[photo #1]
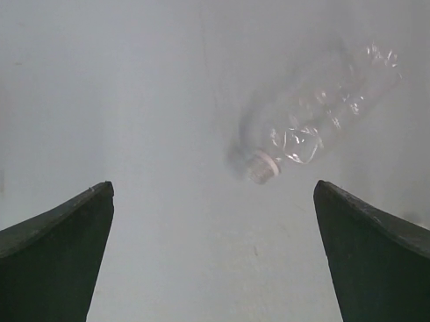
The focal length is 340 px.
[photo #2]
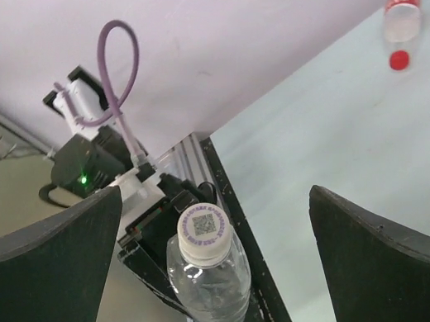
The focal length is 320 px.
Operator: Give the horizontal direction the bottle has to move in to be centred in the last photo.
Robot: Left.
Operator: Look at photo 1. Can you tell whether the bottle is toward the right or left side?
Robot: Right.
